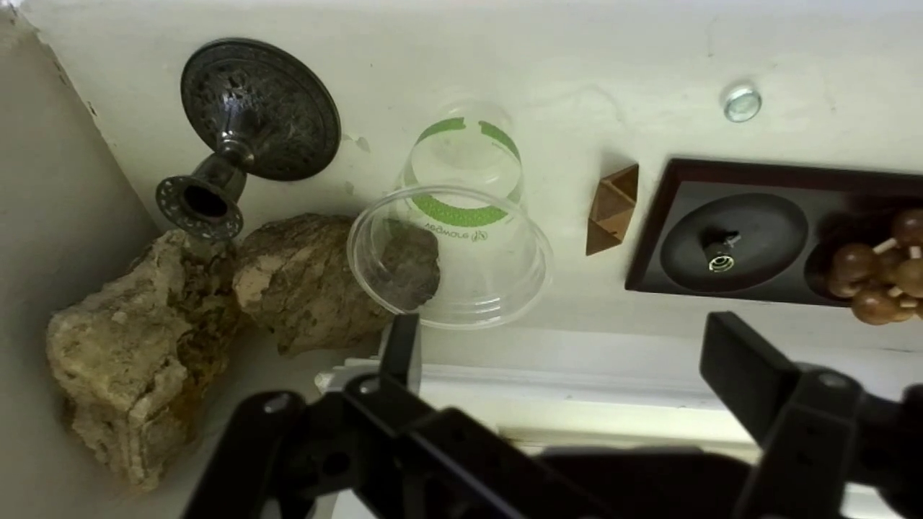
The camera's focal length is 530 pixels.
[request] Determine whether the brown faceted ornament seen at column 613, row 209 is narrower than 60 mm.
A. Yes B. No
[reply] A.
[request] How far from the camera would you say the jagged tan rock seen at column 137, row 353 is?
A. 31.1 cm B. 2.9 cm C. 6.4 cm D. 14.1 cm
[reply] A.
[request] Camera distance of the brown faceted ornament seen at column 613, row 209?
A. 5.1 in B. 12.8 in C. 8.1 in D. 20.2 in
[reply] B.
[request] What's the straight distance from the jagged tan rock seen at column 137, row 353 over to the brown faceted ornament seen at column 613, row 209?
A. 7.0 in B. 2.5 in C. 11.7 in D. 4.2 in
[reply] C.
